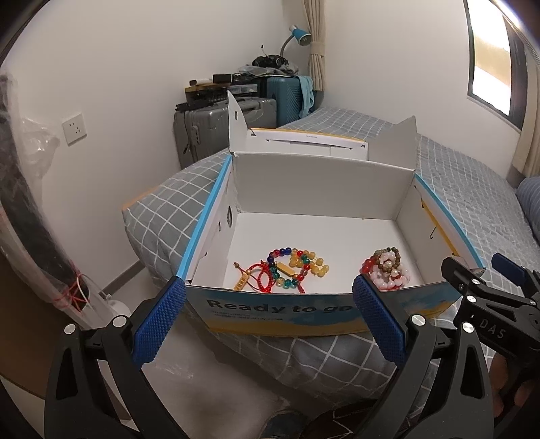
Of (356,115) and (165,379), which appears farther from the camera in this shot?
(356,115)

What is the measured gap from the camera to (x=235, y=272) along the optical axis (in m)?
0.288

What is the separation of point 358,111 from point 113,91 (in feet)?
4.434

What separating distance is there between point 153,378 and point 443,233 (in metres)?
0.972

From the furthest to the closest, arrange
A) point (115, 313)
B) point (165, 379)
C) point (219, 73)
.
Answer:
1. point (219, 73)
2. point (115, 313)
3. point (165, 379)

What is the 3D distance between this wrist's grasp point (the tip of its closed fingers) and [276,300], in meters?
0.030

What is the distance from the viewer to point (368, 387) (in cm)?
18.6

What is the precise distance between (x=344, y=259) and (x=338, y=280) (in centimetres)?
4.3

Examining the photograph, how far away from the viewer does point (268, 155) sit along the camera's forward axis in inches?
12.23

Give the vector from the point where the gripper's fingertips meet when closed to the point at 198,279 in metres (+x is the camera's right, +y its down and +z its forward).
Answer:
(-0.065, 0.019, 0.051)

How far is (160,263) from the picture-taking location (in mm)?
348

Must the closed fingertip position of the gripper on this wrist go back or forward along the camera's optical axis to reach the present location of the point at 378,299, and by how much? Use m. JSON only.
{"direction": "back", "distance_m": 0.050}

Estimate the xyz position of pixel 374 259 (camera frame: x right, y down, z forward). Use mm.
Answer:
(161, 57, 284)

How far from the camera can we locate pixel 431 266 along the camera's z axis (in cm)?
25.1

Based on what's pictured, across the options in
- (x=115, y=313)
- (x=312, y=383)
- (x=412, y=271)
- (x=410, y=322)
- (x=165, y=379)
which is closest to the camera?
(x=410, y=322)

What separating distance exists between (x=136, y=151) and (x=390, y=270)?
0.915 meters

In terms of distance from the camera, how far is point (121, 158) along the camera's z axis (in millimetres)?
648

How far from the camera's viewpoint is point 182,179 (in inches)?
18.51

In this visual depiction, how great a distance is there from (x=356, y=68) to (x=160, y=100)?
1.148 metres

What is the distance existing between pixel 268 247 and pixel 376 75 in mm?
1302

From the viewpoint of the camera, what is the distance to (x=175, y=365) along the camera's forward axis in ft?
1.973

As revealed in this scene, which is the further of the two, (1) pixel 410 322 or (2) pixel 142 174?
(2) pixel 142 174

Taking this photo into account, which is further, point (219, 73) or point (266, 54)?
point (266, 54)

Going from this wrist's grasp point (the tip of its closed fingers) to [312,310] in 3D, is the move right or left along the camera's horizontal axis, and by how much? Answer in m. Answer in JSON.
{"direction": "right", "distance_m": 0.036}

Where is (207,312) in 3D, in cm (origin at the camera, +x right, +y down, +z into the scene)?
(-5.7, 8.4, 17.4)

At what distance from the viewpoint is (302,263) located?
0.291 m

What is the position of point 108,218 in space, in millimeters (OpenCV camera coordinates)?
(-674, -15, 687)
